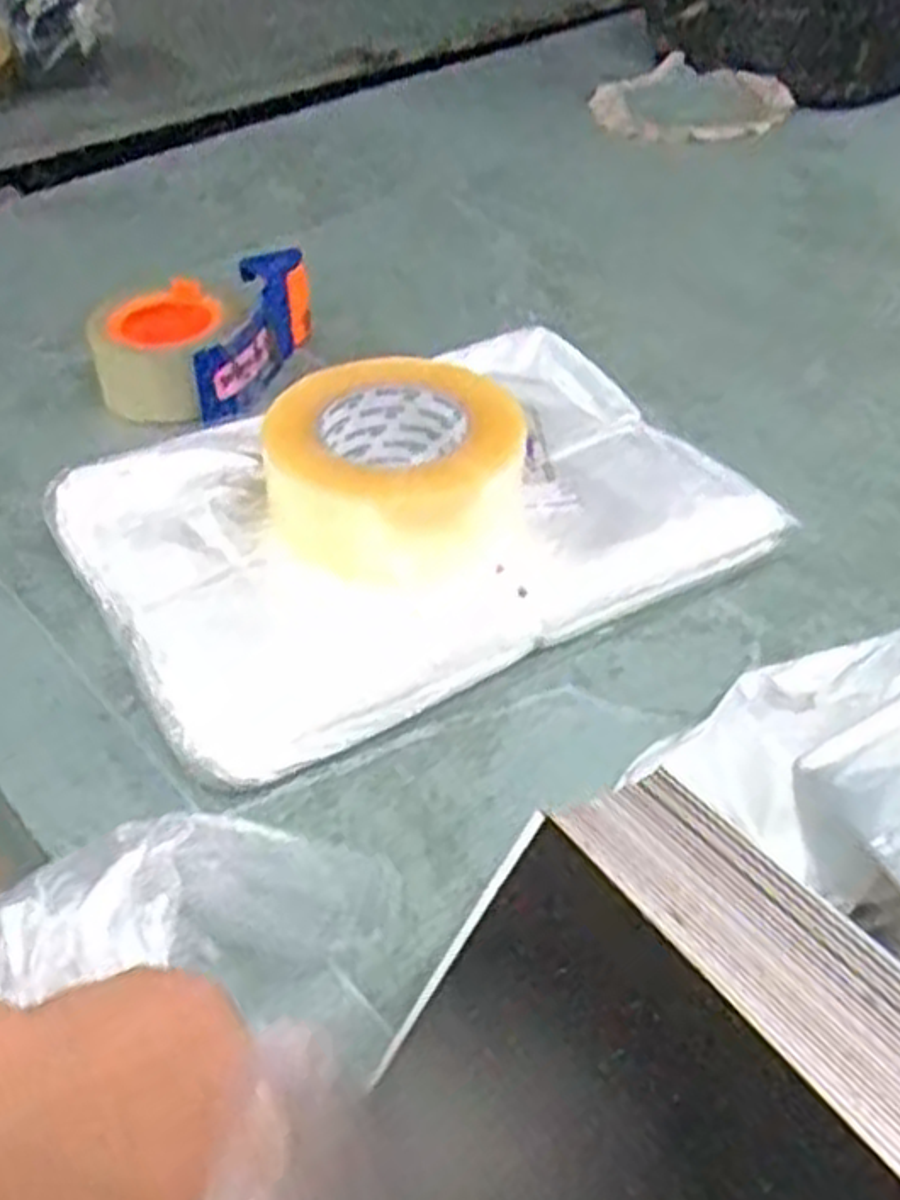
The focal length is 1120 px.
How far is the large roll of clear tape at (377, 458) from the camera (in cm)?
58.1
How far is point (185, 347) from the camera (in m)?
0.72
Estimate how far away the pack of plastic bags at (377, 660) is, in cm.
60.3
